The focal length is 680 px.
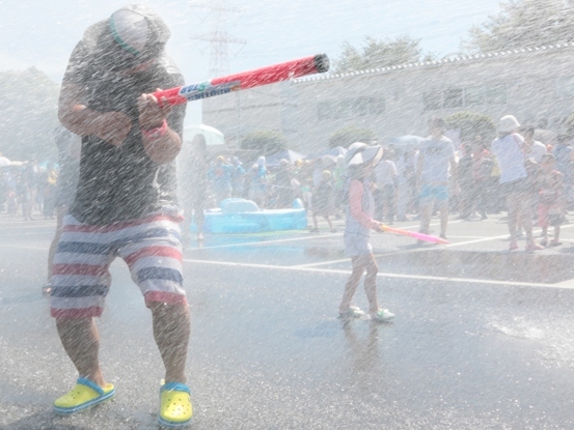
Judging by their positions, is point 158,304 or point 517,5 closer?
point 158,304

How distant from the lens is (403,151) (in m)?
14.3

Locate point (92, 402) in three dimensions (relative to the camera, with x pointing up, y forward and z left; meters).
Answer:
(-0.79, 2.89, 0.82)

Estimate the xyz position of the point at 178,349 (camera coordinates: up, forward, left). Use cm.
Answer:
(-55, 280, 45)

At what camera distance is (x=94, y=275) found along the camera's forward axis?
2.80m

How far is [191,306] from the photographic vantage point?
534 centimetres

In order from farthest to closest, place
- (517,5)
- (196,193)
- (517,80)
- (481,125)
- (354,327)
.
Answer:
(517,80), (481,125), (196,193), (517,5), (354,327)

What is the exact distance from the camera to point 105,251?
279 cm

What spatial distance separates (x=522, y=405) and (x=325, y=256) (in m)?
5.63

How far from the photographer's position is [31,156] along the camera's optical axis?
19.1 meters

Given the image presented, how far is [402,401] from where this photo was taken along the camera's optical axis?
307cm

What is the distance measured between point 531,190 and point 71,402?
733cm

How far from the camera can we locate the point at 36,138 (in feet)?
49.5

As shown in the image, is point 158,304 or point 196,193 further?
point 196,193

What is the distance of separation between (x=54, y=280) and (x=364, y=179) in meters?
2.69

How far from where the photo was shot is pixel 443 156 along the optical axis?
9747 mm

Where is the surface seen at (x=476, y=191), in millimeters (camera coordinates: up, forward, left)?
(523, 14539, -3973)

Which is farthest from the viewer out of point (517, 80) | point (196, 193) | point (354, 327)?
point (517, 80)

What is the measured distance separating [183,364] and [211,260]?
5655mm

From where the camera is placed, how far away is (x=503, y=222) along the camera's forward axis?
13930mm

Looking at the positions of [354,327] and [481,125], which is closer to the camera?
[354,327]

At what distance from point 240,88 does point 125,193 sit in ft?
2.73

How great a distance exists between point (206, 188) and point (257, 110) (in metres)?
7.52
